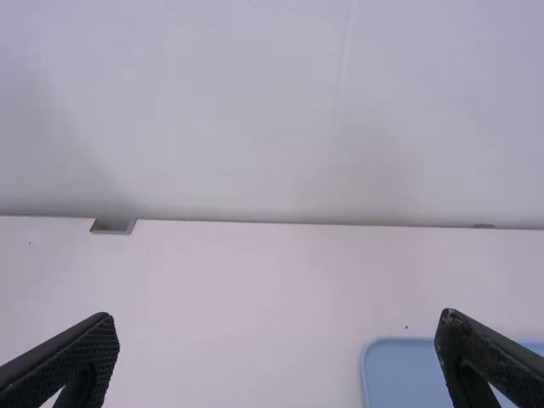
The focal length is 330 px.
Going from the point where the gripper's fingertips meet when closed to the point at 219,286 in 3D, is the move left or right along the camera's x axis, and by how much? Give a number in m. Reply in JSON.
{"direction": "left", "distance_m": 0.070}

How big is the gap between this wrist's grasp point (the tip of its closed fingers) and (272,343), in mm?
312

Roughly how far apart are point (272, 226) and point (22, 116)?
0.368m

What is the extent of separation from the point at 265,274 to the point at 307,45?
285 mm

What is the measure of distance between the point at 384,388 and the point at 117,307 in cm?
32.4

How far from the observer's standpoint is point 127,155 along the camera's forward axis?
468 millimetres

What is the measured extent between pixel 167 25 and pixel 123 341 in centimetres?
35.5

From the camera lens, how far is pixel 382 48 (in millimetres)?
358

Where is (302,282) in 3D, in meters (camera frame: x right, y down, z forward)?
(0.038, 0.099, 0.441)

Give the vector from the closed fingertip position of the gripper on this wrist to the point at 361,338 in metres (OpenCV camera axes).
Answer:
(0.103, 0.118, 0.292)

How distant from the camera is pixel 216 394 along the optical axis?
13.54 inches

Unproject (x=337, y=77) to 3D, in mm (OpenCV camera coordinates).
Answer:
(74, -149, 381)

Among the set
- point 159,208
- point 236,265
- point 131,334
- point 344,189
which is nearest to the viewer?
point 131,334

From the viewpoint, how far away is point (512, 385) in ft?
0.214

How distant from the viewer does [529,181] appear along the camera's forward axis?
0.468 meters

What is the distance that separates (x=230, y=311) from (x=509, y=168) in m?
0.422

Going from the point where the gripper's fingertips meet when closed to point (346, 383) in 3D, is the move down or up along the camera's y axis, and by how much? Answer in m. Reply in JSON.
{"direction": "down", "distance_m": 0.152}

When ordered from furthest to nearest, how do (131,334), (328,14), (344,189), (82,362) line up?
(344,189) → (131,334) → (328,14) → (82,362)

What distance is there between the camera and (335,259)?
0.468 metres

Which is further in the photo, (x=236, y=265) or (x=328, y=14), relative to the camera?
(x=236, y=265)

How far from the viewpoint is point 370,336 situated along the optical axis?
1.279 ft

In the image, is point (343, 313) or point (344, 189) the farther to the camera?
point (344, 189)

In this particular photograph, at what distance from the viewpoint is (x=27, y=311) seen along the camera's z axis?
0.408 m

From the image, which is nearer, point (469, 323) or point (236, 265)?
point (469, 323)

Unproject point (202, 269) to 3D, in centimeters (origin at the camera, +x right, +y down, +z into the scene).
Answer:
(-9.6, 8.3, 45.5)

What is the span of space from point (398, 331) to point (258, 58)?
0.355 m

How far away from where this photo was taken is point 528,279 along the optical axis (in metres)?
0.445
